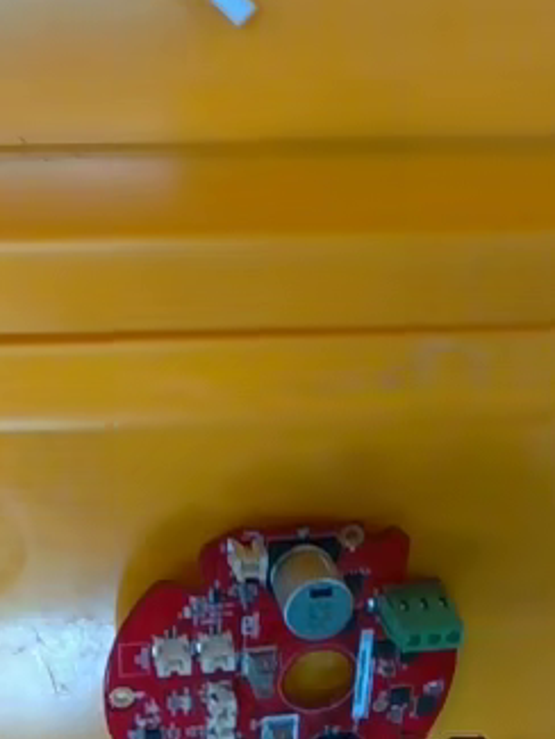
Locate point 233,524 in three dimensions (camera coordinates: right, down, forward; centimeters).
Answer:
(-1.1, 3.8, 22.0)

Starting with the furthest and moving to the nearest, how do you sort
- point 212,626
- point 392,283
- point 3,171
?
1. point 212,626
2. point 3,171
3. point 392,283

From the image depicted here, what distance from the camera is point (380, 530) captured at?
0.221 meters

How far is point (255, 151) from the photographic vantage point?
188mm

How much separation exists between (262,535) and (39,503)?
55 millimetres

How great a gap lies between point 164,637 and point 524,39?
15.5 cm

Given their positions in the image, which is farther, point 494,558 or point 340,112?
point 494,558

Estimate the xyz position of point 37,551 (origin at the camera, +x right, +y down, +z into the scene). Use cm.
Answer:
(-6.0, 4.5, 21.9)

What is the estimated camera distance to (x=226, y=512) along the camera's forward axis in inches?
8.61

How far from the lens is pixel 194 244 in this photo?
0.131m

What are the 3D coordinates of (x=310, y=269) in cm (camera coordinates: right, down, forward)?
(0.5, -1.5, 13.4)

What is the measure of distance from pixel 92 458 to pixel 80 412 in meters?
0.074

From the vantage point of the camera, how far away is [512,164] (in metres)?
0.178

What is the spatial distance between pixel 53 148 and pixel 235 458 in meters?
0.082

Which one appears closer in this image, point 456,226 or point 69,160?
point 456,226

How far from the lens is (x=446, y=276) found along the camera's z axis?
0.446 ft

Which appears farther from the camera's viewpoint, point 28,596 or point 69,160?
point 28,596

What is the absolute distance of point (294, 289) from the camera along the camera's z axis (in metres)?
0.135

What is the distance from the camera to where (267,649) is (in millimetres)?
221

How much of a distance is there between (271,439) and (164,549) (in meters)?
0.039

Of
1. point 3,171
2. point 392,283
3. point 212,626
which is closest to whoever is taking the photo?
point 392,283

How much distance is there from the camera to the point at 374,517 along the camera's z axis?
8.76 inches

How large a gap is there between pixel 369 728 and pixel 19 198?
167mm
